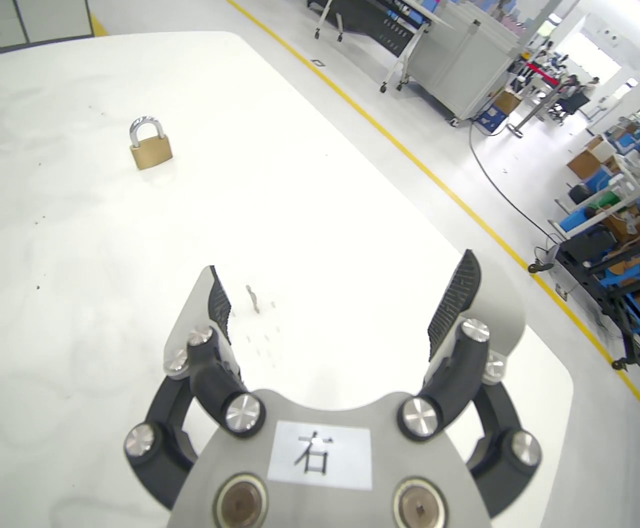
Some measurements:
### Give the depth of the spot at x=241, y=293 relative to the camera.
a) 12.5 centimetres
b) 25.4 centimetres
b

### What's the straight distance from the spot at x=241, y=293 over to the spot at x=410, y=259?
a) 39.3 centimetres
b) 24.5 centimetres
b

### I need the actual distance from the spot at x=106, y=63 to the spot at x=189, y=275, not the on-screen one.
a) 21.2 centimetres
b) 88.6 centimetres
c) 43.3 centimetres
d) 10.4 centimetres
c

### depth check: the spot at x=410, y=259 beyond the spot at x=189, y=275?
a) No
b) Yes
b

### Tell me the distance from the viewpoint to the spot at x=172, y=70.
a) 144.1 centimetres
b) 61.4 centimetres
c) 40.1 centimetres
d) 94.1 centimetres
c

